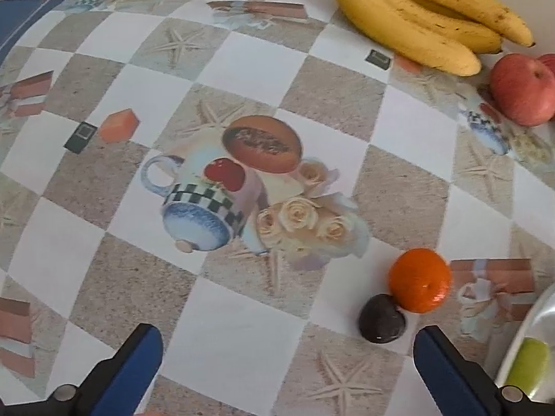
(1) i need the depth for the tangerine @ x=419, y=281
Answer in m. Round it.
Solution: 0.15 metres
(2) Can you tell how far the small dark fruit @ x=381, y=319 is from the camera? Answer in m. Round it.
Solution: 0.16 metres
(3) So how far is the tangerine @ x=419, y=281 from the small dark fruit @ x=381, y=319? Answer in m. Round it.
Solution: 0.03 metres
